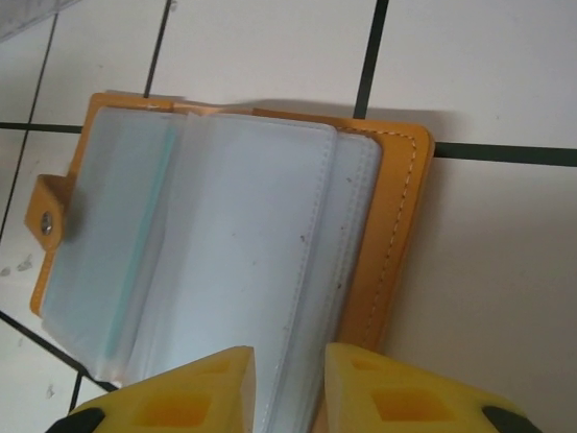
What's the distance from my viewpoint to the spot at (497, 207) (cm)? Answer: 9.5 centimetres
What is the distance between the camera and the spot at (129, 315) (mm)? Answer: 141 millimetres
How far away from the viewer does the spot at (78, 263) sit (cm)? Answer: 16.2 centimetres
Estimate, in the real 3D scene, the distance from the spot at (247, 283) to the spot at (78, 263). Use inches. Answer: 3.3 inches
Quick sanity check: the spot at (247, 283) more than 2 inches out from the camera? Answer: Yes
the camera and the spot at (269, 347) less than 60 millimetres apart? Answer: No
